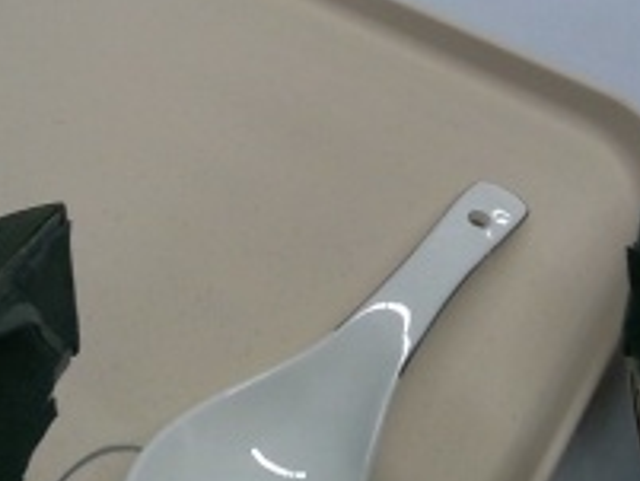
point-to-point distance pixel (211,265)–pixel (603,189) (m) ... 0.116
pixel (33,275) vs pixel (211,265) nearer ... pixel (33,275)
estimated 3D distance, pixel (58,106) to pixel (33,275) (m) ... 0.157
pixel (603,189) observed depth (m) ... 0.206
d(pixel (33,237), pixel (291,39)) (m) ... 0.173
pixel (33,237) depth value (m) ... 0.082
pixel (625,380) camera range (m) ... 0.177
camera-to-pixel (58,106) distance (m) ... 0.221
